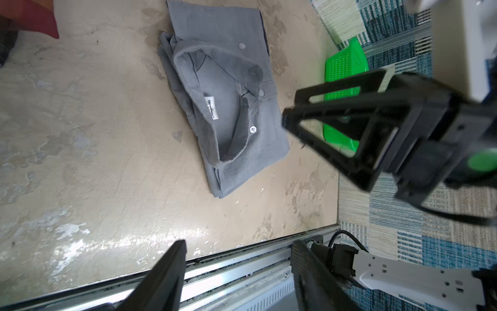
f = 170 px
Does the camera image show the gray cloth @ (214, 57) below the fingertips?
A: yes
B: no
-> B: no
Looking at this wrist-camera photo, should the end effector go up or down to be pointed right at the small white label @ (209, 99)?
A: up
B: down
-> A: up
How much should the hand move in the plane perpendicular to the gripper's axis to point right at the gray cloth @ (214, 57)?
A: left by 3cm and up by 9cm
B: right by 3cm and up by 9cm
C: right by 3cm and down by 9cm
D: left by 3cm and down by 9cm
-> A: left by 3cm and up by 9cm
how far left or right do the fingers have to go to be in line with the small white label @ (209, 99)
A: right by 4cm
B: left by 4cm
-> B: left by 4cm
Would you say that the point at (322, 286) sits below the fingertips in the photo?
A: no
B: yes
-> B: yes
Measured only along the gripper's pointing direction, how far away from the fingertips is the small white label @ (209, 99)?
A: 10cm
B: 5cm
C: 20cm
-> C: 20cm
